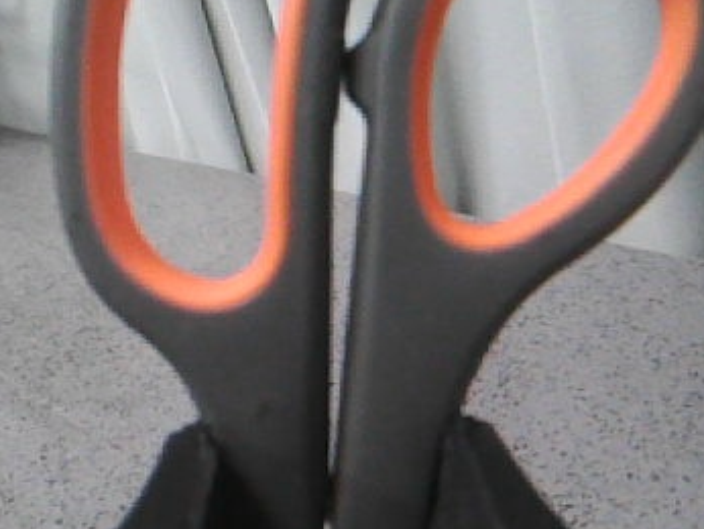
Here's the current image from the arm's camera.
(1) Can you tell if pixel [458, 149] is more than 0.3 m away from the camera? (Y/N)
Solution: Y
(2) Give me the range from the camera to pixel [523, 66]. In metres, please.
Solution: 0.507
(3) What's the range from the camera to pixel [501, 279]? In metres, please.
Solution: 0.100
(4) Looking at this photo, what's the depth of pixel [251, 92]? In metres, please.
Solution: 0.644
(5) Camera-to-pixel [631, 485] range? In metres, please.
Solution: 0.335
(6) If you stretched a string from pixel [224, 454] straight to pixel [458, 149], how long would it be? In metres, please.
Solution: 0.490
